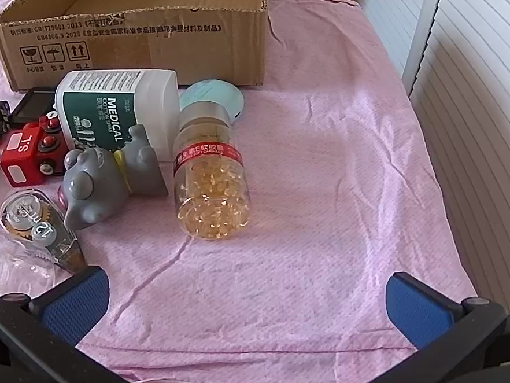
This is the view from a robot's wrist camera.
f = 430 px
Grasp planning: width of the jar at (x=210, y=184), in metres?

Maybe 0.04 metres.

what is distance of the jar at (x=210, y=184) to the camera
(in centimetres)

I'd estimate 26 centimetres.

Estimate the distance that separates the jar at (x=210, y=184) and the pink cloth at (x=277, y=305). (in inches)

About 3 inches.

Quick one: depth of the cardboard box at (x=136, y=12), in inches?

About 13 inches.

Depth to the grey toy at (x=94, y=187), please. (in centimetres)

The camera is 26 centimetres from the grey toy at (x=94, y=187).

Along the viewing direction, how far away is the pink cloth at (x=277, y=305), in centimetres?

24 centimetres from the camera.

